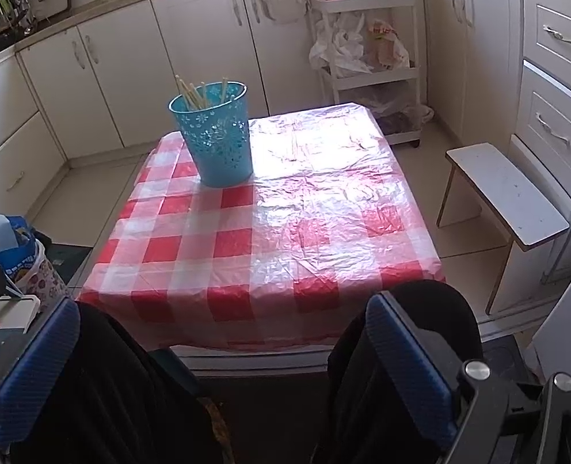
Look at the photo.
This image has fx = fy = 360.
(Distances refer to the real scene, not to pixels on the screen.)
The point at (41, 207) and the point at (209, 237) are 139 cm apart.
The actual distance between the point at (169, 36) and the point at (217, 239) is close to 116 cm.
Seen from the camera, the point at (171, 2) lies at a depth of 115 cm.
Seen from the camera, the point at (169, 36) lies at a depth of 126 cm.
